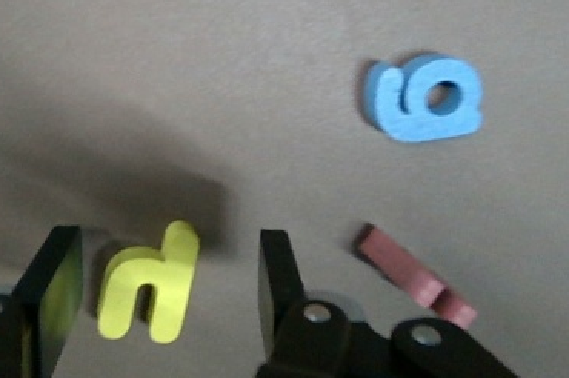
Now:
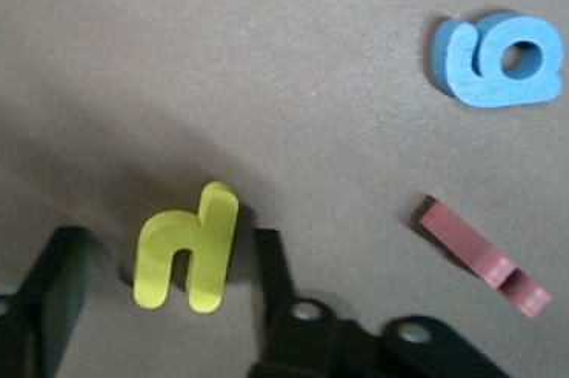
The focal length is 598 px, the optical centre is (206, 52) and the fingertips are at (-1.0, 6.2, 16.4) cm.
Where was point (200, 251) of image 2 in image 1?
[162, 285]
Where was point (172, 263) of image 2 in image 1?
[135, 296]
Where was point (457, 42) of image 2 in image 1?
[385, 84]
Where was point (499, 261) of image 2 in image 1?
[428, 283]
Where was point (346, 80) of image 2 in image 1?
[288, 121]
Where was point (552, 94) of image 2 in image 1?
[474, 127]
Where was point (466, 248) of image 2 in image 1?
[401, 271]
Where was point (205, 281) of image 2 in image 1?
[166, 314]
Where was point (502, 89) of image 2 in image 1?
[427, 125]
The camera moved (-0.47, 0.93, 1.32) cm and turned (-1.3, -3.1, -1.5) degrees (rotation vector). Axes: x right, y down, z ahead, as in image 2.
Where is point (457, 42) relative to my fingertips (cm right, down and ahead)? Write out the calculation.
Same point in image 1: (385, 84)
Lens distortion: small
Without the rotation = (385, 84) rotated by (1.3, 3.1, 1.5) degrees = (420, 76)
Parallax in x = 420 − 457 = -37 px
Pixels from centre = 420 − 206 = 214 px
Depth = (focal length × move right − pixels from centre × move ahead) ÷ parallax = (598 × (-0.47) − 214 × 1.32) ÷ (-37) = (-281.06 − 282.48) ÷ (-37) = -563.54 ÷ (-37) = 15.2 cm
Right of the camera = (x − centre x) × depth ÷ focal length = (457 − 206) × 15.2 ÷ 598 = 6.4 cm
Down from the camera = (y − centre y) × depth ÷ focal length = (42 − 52) × 15.2 ÷ 598 = -0.3 cm
Offset = (right, down, depth) − fingertips = (6.4, -0.3, 15.2) − (-1.0, 6.2, 16.4) = (7.4, -6.5, -1.2) cm
Would the fingertips close on that exact spot? no
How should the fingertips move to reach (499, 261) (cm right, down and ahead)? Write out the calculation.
Same point in image 1: (428, 283)
Lens distortion: small
Without the rotation = (428, 283) rotated by (1.3, 3.1, 1.5) degrees = (457, 279)
Parallax in x = 457 − 499 = -42 px
Pixels from centre = 457 − 206 = 251 px
Depth = (focal length × move right − pixels from centre × move ahead) ÷ parallax = (598 × (-0.47) − 251 × 1.32) ÷ (-42) = (-281.06 − 331.32) ÷ (-42) = -612.38 ÷ (-42) = 14.6 cm
Right of the camera = (x − centre x) × depth ÷ focal length = (499 − 206) × 14.6 ÷ 598 = 7.2 cm
Down from the camera = (y − centre y) × depth ÷ focal length = (261 − 52) × 14.6 ÷ 598 = 5.1 cm
Offset = (right, down, depth) − fingertips = (7.2, 5.1, 14.6) − (-1.0, 6.2, 16.4) = (8.2, -1.1, -1.8) cm
Would the fingertips close on that exact spot? no
